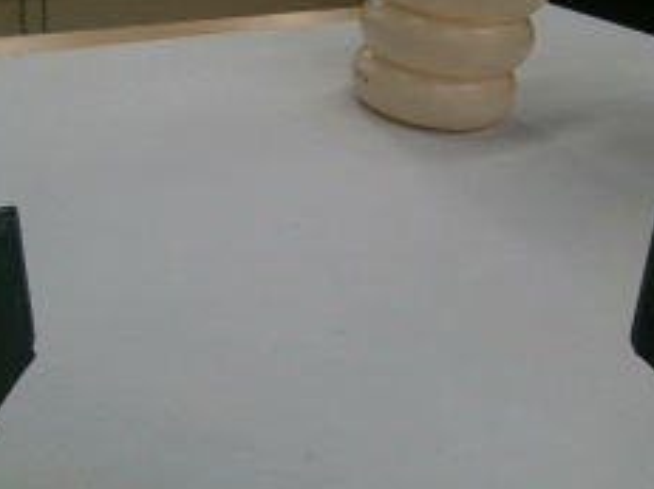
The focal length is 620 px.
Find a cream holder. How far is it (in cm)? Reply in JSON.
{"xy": [448, 26], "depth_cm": 33.5}
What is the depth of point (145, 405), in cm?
18.1
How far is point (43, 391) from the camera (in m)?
0.18
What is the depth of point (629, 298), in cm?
24.8
